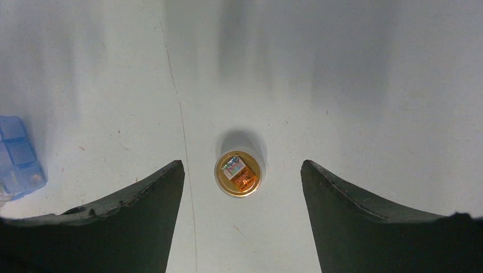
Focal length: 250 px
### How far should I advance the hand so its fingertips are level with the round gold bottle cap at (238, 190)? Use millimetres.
8

